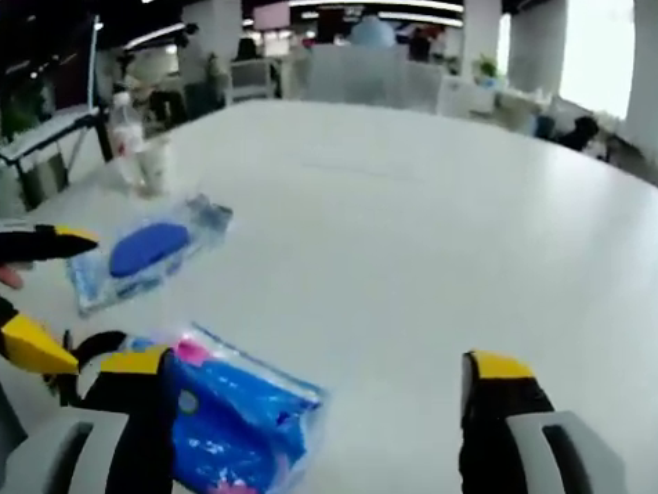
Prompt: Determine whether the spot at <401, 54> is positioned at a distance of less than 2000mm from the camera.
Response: Yes.

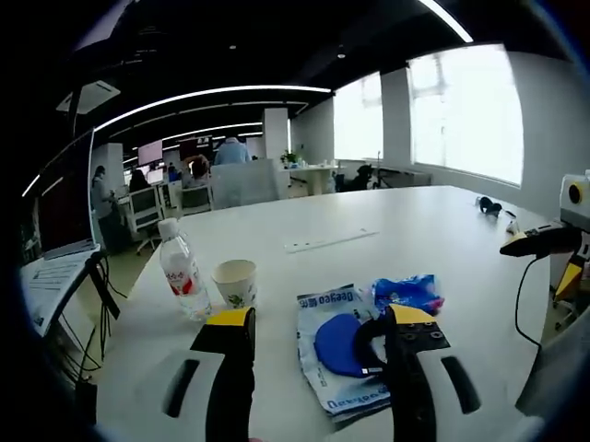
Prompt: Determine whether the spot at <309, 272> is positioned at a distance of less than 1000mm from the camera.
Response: Yes.

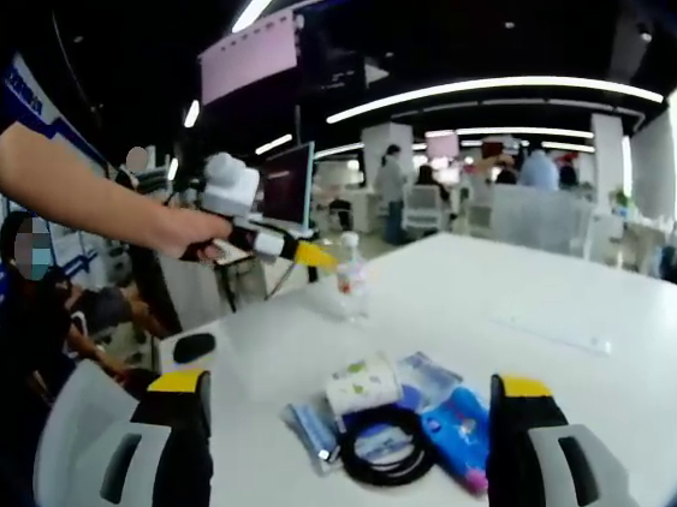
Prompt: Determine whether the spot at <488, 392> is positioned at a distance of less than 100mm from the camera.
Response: No.

